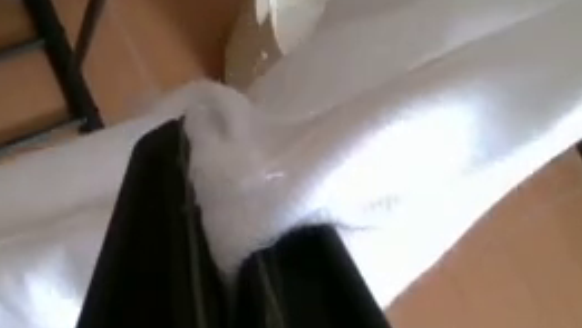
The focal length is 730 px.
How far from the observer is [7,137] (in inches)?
47.55

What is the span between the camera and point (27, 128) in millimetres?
1225

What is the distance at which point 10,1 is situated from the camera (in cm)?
127.2

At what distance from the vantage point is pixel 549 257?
62.24 inches

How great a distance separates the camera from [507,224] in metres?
1.56

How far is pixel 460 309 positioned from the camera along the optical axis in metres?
1.47

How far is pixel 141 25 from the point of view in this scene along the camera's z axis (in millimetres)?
1357

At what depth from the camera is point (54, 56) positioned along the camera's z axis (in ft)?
4.13
